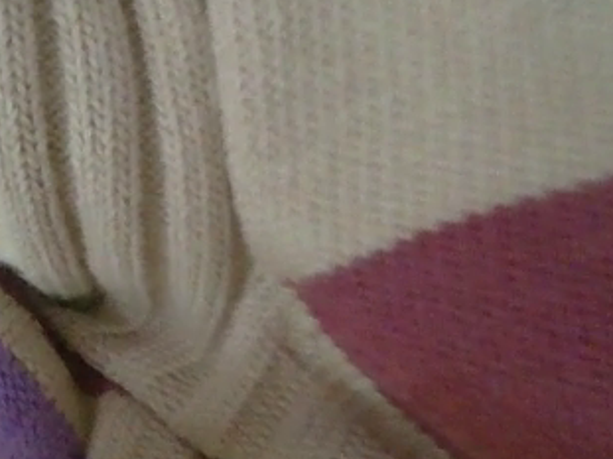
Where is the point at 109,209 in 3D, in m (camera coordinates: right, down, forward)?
(-0.020, -0.002, 0.076)

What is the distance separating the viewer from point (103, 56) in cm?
7.2

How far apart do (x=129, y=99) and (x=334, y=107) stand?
20 millimetres

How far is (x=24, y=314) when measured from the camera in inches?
3.41

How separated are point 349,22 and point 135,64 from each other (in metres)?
0.020

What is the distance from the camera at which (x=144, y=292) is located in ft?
0.262

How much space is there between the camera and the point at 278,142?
7.0 cm

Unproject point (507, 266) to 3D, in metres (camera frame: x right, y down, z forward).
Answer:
(0.017, 0.003, 0.067)

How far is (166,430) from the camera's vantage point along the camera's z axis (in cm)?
8.4

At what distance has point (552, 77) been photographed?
6.4cm

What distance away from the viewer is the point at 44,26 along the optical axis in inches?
2.81

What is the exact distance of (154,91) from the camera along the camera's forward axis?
0.073 metres

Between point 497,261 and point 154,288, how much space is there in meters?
0.035

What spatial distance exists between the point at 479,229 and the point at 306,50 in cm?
2.1

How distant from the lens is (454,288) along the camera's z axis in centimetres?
6.9

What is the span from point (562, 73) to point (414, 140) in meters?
0.013

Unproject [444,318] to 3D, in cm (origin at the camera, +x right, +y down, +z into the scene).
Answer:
(1.2, 0.8, 7.0)

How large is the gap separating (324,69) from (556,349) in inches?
1.23
